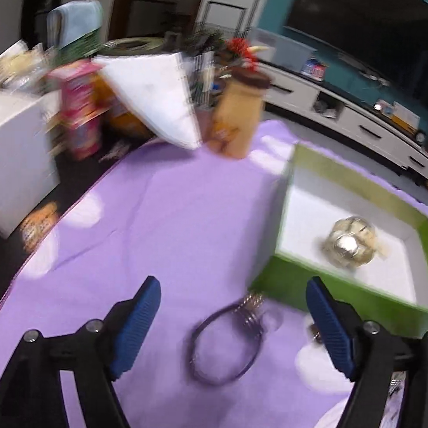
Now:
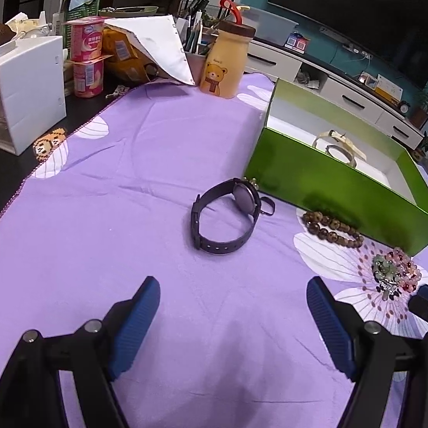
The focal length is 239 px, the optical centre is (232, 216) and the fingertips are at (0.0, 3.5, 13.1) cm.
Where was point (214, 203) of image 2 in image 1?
[213, 323]
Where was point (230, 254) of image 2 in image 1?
[228, 384]
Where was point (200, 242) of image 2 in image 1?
[196, 376]
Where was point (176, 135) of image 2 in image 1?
[176, 224]
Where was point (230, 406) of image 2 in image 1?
out of view
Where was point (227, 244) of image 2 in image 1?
[224, 379]
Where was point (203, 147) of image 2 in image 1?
[206, 242]
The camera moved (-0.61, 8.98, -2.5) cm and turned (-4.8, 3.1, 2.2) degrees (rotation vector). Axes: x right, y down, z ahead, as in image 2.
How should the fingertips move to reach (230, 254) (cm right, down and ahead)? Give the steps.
In image 1: (228, 384)
Lens distortion: too large to triangulate
Depth by eye ≈ 19.8 cm
Right of the camera = (x − centre x) × depth ÷ focal length = (230 − 232) × 19.8 ÷ 239 = -0.2 cm
Down from the camera = (y − centre y) × depth ÷ focal length = (254 − 216) × 19.8 ÷ 239 = 3.1 cm
Offset = (right, down, depth) − fingertips = (-0.2, 3.1, 19.8) − (0.0, 3.5, 13.1) = (-0.2, -0.4, 6.7) cm
Between the fingers? no
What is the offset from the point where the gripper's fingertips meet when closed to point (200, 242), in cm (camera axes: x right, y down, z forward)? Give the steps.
In image 1: (196, 376)
Lens distortion: too large to triangulate
Depth by eye ≈ 18.6 cm
Right of the camera = (x − centre x) × depth ÷ focal length = (200 − 232) × 18.6 ÷ 239 = -2.5 cm
Down from the camera = (y − centre y) × depth ÷ focal length = (242 − 216) × 18.6 ÷ 239 = 2.0 cm
Offset = (right, down, depth) − fingertips = (-2.5, 2.0, 18.6) − (0.0, 3.5, 13.1) = (-2.5, -1.5, 5.5) cm
Between the fingers? no
